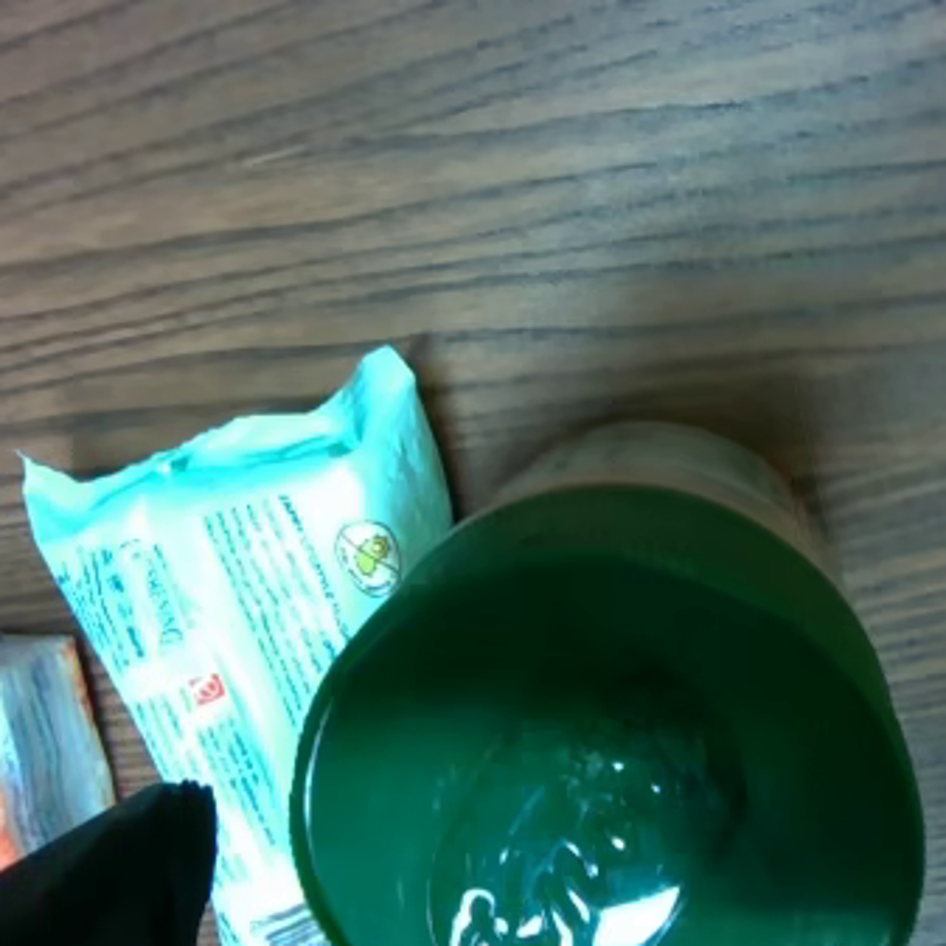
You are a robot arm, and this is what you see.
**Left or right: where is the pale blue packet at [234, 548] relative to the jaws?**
left

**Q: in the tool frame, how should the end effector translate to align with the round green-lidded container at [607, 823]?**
0.1cm right / 0.3cm up

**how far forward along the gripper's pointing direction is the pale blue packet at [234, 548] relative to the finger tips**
approximately 6.5cm

